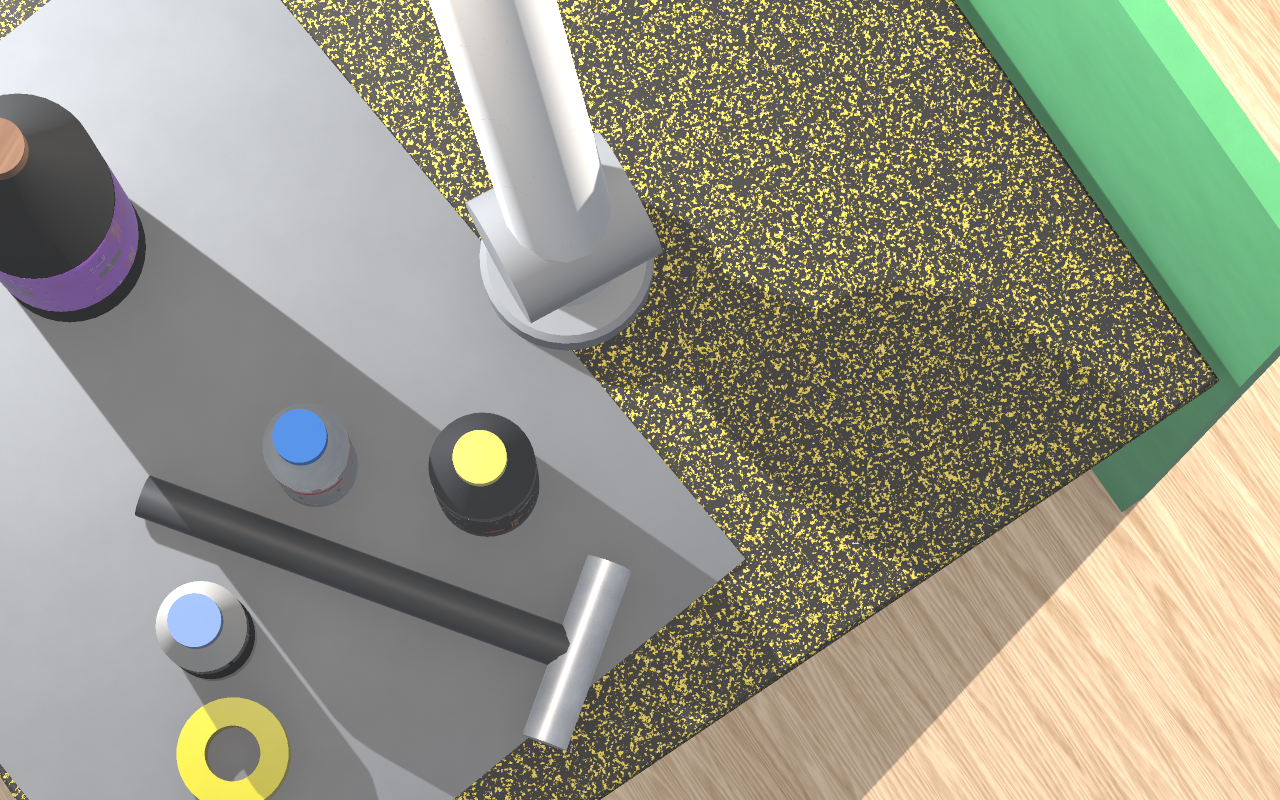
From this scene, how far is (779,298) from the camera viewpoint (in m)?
2.634

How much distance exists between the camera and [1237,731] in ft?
10.701

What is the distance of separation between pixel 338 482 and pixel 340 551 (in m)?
0.054

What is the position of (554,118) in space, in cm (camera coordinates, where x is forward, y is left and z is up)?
(227.6, 4.3, 14.2)

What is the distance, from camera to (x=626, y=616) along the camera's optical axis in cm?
260.6

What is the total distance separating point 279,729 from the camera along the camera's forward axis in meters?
2.578

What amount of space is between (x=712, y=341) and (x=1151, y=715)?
760mm

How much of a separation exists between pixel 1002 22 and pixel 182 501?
55.1 cm

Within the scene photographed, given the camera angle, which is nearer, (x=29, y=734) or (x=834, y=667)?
(x=29, y=734)

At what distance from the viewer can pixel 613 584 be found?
8.478 feet

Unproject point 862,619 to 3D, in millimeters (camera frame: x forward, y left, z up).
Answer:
(2609, -129, -127)

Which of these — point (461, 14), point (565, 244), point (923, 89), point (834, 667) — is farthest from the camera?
point (834, 667)

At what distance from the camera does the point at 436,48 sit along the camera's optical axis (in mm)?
2654

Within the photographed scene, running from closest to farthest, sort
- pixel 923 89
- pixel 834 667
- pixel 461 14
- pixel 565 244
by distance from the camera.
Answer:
pixel 461 14 → pixel 565 244 → pixel 923 89 → pixel 834 667

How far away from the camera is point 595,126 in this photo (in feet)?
8.687

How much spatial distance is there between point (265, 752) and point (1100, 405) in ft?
1.722

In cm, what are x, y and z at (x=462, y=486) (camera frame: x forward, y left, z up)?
(250.4, 9.9, -4.8)

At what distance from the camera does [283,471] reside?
8.237ft

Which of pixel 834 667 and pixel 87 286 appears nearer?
pixel 87 286

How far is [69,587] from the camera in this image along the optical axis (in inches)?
102.71

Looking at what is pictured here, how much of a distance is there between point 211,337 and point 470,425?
0.653ft

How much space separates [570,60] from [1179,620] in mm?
1152
